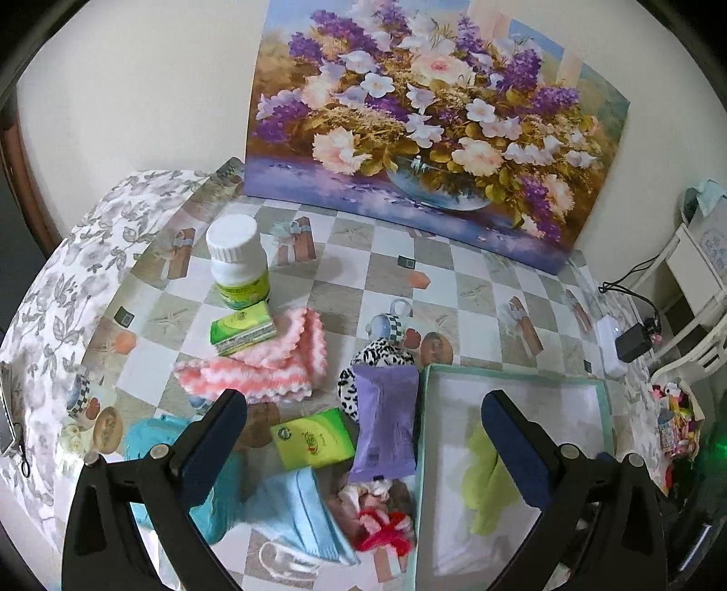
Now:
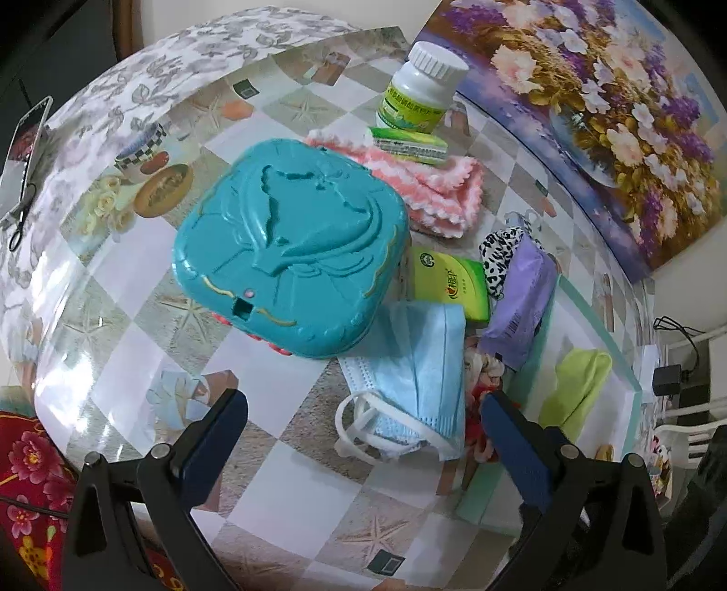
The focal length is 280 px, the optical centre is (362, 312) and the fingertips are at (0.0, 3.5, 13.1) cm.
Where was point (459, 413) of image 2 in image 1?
[340, 540]
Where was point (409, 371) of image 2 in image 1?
[289, 524]
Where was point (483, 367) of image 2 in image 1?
[362, 495]
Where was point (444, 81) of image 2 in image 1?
[241, 260]
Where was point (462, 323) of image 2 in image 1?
[311, 485]
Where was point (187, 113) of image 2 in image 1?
[94, 360]
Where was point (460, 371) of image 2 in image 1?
[325, 516]
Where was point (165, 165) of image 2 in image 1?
[99, 409]
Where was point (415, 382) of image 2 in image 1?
[296, 531]
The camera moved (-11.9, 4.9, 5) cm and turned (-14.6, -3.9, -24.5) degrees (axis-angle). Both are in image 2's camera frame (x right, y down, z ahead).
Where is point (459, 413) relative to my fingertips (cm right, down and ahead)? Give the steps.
Same point in image 1: (340, 540)
Lens distortion: too large to triangulate
Depth by eye ≈ 14.4 cm
Right of the camera ≈ 5.5 cm
Down from the camera ≈ 5.7 cm
From the fingertips = (right, down, depth) - fingertips = (5.5, 5.7, 14.4) - (0.0, 3.5, 13.1) = (5.5, 2.2, 1.3) cm
Would closing now pinch that exact spot? no
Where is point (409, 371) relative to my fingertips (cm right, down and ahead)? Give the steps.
Same point in image 1: (289, 524)
Lens distortion: too large to triangulate
Depth by eye ≈ 14.4 cm
Right of the camera = (x - centre x) * depth / focal length = (409 - 362) * 14.4 / 280 = 2.4 cm
Down from the camera = (y - centre y) * depth / focal length = (371 - 312) * 14.4 / 280 = 3.0 cm
From the fingertips = (right, down, depth) - fingertips = (2.4, 3.0, 14.4) - (0.0, 3.5, 13.1) = (2.4, -0.5, 1.3) cm
Would closing now pinch that exact spot? maybe
